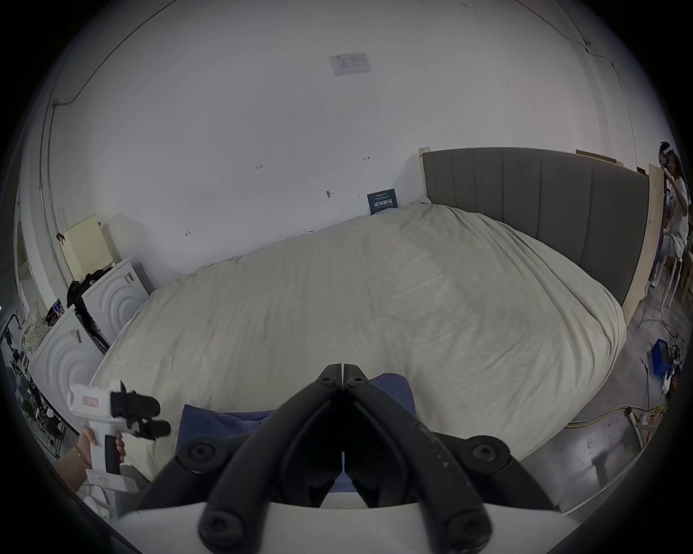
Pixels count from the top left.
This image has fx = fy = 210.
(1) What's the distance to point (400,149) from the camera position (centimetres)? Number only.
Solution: 104.9
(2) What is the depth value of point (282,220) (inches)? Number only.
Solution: 45.9
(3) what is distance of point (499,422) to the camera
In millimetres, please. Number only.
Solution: 181
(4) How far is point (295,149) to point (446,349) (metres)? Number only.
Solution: 1.172
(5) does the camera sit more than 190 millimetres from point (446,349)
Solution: yep
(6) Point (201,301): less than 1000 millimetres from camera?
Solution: yep
